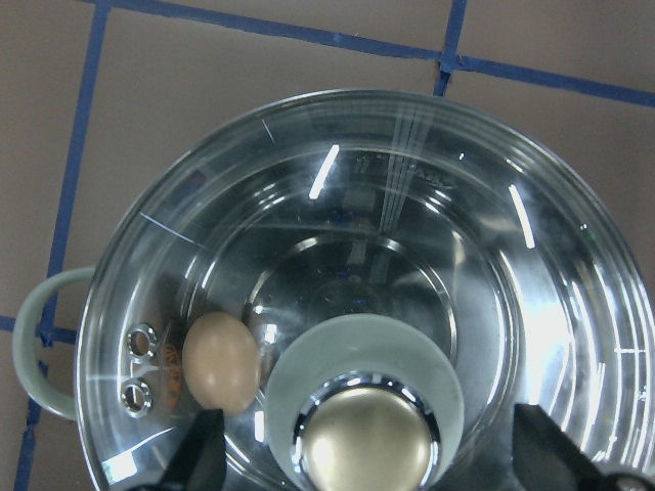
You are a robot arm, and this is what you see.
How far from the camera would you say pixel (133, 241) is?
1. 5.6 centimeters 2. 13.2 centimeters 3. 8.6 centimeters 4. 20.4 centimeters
4.
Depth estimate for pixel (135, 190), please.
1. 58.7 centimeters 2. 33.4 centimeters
2.
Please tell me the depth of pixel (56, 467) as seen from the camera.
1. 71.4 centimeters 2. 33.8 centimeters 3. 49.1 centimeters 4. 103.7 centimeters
2.
